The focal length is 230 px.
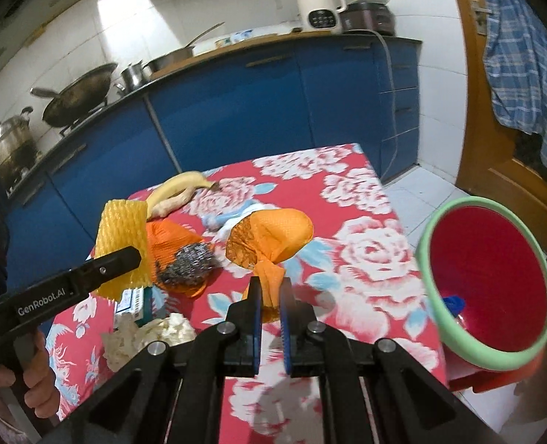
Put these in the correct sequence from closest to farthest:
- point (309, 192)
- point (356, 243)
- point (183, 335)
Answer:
point (183, 335)
point (356, 243)
point (309, 192)

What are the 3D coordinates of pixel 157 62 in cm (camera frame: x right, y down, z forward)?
(-42.8, -59.8, 60.1)

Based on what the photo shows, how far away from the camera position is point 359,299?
0.18m

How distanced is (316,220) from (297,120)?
553mm

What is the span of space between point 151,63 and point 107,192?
51.7 centimetres

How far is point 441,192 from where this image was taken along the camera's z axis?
3.244ft

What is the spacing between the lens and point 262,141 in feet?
2.29

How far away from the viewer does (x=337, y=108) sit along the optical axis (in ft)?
2.46

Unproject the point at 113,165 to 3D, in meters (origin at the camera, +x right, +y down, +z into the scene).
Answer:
(-0.459, -0.166, 0.514)

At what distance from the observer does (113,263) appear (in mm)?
130

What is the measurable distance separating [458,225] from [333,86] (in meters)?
0.66

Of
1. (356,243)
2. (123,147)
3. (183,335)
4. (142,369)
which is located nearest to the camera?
(142,369)

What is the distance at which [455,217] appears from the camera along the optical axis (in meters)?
0.25

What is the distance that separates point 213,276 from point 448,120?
1307 mm

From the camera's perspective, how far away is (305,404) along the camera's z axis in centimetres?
12.7

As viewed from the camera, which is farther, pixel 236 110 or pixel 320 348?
pixel 236 110

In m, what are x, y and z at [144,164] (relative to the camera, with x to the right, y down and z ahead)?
(-0.375, -0.168, 0.564)

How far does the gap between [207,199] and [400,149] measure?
1.09m

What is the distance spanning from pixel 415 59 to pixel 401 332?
4.205 ft

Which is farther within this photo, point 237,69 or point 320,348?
point 237,69

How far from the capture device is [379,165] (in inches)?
40.28

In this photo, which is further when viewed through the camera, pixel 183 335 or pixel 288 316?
pixel 183 335

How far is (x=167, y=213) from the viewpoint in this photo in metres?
0.37
